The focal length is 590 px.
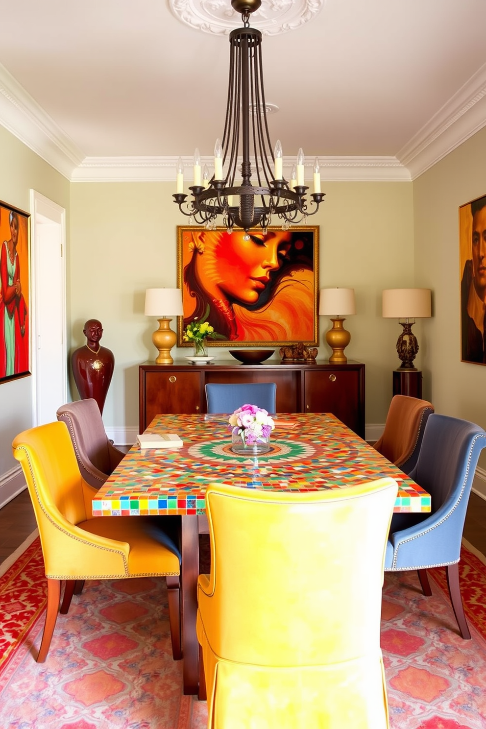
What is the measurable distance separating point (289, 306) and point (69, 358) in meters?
2.20

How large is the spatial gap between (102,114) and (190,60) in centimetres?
117

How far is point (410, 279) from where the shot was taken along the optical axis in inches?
231

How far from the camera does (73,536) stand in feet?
6.91

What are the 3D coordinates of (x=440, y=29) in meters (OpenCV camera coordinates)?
(1.06, -1.80, 3.16)

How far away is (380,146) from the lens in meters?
5.27

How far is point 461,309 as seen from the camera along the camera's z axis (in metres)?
4.52

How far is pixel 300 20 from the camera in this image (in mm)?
3062

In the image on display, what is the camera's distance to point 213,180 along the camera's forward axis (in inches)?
96.3

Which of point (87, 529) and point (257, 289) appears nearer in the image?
point (87, 529)

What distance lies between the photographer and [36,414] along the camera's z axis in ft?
15.4

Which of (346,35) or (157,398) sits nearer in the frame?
(346,35)

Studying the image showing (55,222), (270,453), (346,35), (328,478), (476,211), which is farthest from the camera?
(55,222)

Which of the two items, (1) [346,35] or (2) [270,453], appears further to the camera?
(1) [346,35]

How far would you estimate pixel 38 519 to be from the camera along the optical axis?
2.12 m

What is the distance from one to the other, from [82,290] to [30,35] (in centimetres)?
284

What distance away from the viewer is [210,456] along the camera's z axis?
2.42m

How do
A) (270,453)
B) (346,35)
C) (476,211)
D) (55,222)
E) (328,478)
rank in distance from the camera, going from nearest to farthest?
1. (328,478)
2. (270,453)
3. (346,35)
4. (476,211)
5. (55,222)

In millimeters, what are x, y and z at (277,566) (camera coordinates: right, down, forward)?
(80, 470, 1364)

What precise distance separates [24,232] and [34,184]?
53 cm

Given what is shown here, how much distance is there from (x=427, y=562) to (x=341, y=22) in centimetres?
271

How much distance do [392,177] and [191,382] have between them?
283 centimetres

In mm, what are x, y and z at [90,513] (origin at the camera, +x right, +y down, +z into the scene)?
(-670, 653, 2578)
